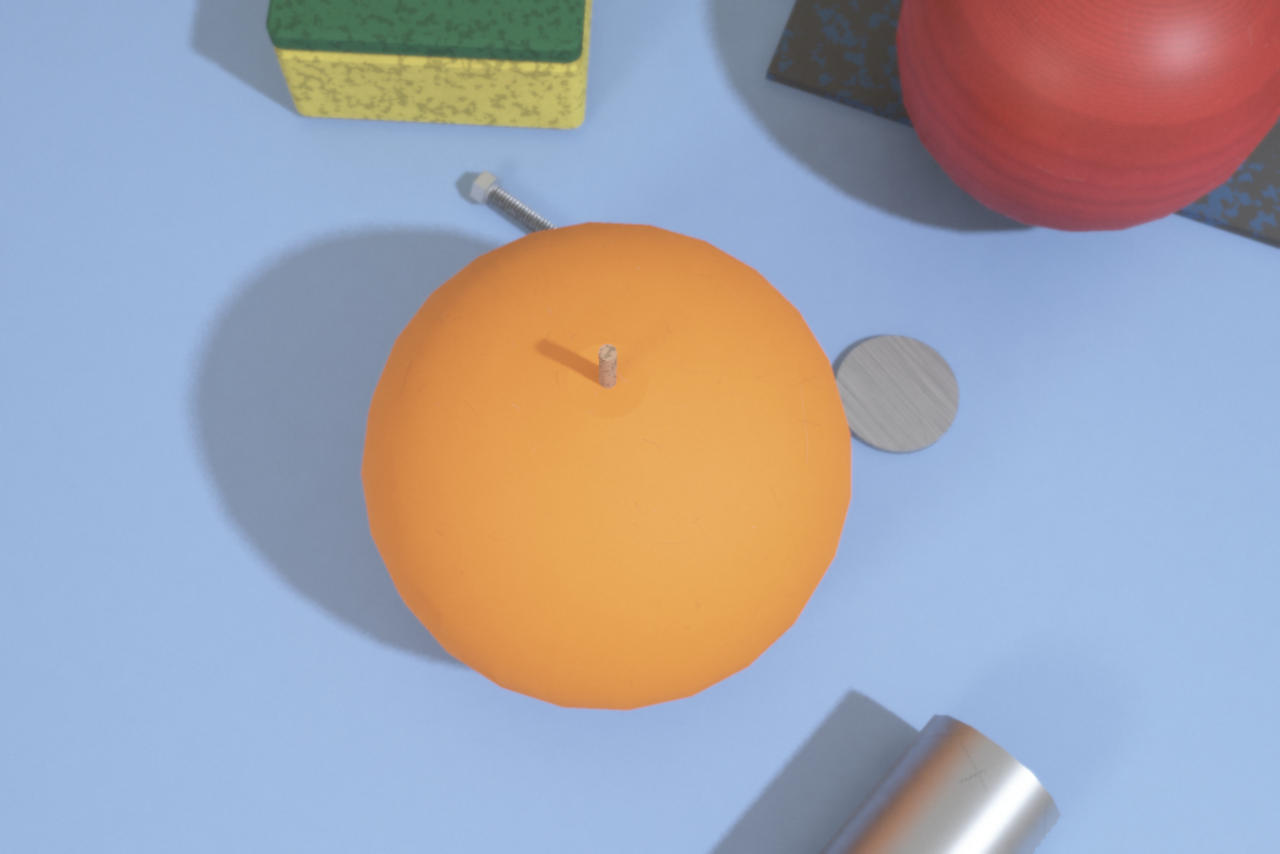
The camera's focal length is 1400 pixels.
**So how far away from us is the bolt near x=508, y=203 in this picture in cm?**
29 cm

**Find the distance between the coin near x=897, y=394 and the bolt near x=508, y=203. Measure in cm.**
9 cm

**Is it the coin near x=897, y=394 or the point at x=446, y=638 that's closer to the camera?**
The point at x=446, y=638

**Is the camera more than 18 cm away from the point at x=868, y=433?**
Yes

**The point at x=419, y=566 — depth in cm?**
21 cm

